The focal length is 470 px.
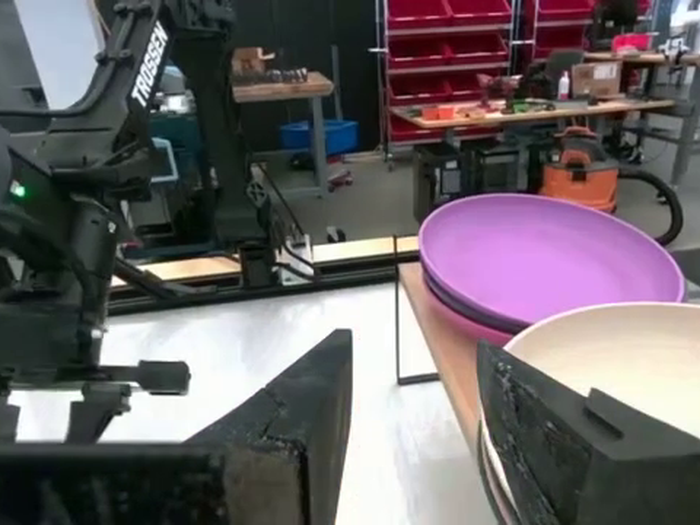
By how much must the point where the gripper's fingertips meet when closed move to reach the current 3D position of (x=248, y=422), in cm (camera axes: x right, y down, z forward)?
(-2.7, 0.3, -4.5)

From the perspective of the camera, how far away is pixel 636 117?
347.0 centimetres

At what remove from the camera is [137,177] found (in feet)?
1.216

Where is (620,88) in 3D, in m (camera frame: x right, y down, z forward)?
(1.913, -1.232, 3.255)

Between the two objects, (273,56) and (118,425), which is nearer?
(118,425)

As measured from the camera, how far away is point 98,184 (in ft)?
1.111

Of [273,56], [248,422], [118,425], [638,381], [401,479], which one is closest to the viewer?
[248,422]

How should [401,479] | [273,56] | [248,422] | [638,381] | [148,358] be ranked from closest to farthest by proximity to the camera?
[248,422], [638,381], [401,479], [148,358], [273,56]

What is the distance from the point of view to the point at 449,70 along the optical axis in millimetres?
3968

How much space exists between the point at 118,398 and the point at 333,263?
0.484 m

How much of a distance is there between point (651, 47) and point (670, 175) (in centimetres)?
98.0

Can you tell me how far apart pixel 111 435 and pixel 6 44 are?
215.44 inches

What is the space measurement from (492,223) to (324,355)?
34.9cm

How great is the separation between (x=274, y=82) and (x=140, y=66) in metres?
2.494

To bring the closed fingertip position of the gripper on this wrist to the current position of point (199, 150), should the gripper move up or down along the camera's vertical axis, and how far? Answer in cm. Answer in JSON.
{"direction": "up", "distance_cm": 63.7}

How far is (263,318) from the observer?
0.664 meters

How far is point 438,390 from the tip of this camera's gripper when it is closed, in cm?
42.3

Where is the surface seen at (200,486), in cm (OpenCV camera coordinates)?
(-1.1, 1.7, 3.6)

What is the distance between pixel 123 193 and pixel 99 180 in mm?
28

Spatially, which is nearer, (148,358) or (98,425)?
(98,425)

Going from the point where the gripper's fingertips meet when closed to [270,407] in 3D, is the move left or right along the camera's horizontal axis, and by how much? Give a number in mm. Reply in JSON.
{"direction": "left", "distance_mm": 25}

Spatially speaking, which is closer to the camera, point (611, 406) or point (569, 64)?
point (611, 406)

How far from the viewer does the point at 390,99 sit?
13.191ft

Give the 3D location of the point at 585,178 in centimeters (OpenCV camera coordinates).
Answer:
(140.2, -49.9, 275.2)

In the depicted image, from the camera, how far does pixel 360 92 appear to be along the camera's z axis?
4306mm

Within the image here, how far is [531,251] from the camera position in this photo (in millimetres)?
399

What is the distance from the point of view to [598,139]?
2.891 metres
